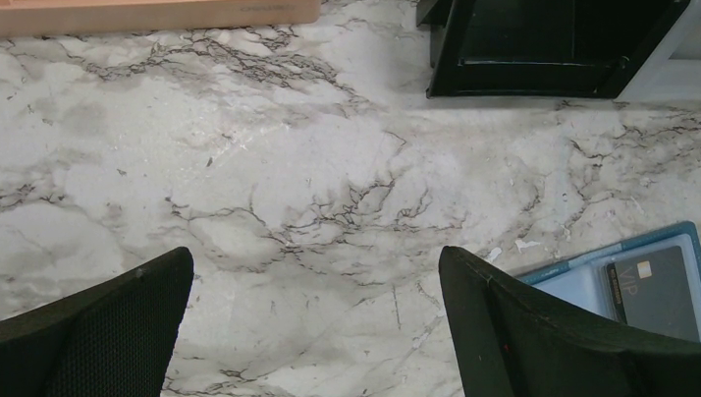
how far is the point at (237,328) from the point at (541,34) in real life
28.2 centimetres.
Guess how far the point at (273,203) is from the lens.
27.7 centimetres.
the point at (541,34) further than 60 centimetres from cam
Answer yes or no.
No.
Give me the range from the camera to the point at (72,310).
8.6 centimetres.
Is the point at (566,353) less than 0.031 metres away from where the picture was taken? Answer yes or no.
No.
